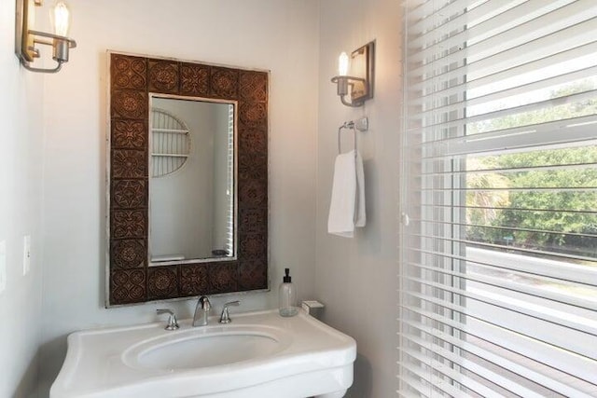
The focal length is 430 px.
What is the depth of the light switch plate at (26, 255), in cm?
133.5
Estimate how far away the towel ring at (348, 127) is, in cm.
186.2
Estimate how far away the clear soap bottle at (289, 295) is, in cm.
198.9
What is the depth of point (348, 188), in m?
1.715
